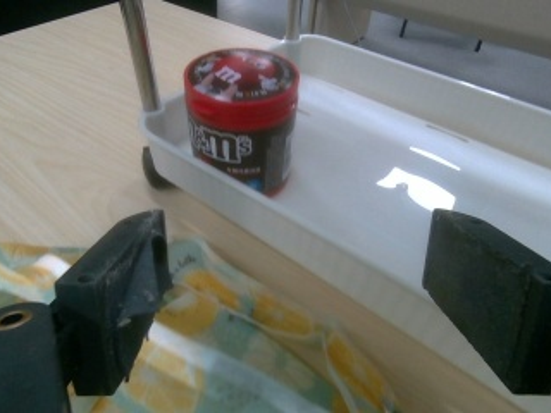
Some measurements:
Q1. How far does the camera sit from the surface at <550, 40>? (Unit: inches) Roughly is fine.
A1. Depth: 48 inches.

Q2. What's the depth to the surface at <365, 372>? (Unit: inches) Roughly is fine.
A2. Looks like 8 inches.

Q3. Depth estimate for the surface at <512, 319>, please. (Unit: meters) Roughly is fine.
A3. The depth is 0.07 meters.

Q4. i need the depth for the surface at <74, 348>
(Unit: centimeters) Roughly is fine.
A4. Maybe 6 centimeters.

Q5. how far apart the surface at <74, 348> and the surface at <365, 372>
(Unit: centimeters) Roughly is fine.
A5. Roughly 17 centimeters.

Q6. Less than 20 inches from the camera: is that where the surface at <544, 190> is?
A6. yes

